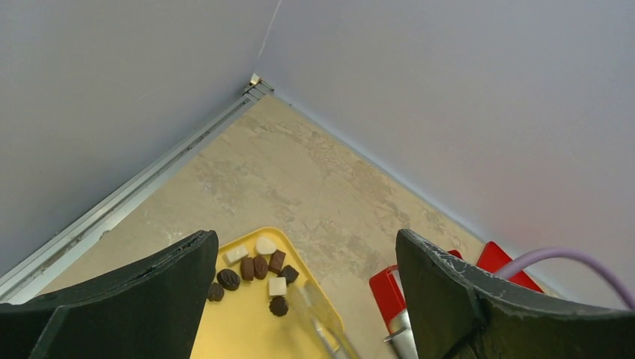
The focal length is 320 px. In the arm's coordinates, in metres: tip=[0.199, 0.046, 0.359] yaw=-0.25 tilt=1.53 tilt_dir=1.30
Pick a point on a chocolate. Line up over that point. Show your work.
Chocolate: pixel (228, 278)
Going straight down, the gripper lands: below the image
Gap right in the image ≈ 0.022 m
Gap up in the image ≈ 0.114 m
Image right, in the arm's axes = (cos(yaw), sin(yaw)) = (cos(-0.25), sin(-0.25)) = (0.969, -0.247)
Image up, in the arm's axes = (-sin(yaw), cos(yaw)) = (0.247, 0.969)
Move = gap right × image right + gap up × image up = 0.022 × (0.969, -0.247) + 0.114 × (0.247, 0.969) = (0.049, 0.105) m
New position = tip + move = (0.199, 0.046) + (0.049, 0.105) = (0.248, 0.151) m
Distance to move = √(0.049² + 0.105²) = 0.116 m
Lined up to begin with (within 0.02 m)? 0.116 ≥ 0.02, so no
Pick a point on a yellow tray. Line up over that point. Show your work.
Yellow tray: pixel (243, 332)
Going straight down, the gripper lands: below the image
Gap right in the image ≈ 0.060 m
Gap up in the image ≈ 0.049 m
Image right, in the arm's axes = (cos(yaw), sin(yaw)) = (cos(-0.25), sin(-0.25)) = (0.969, -0.247)
Image up, in the arm's axes = (-sin(yaw), cos(yaw)) = (0.247, 0.969)
Move = gap right × image right + gap up × image up = 0.060 × (0.969, -0.247) + 0.049 × (0.247, 0.969) = (0.070, 0.033) m
New position = tip + move = (0.199, 0.046) + (0.070, 0.033) = (0.269, 0.079) m
Distance to move = √(0.070² + 0.033²) = 0.077 m
Lined up to begin with (within 0.02 m)? 0.077 ≥ 0.02, so no
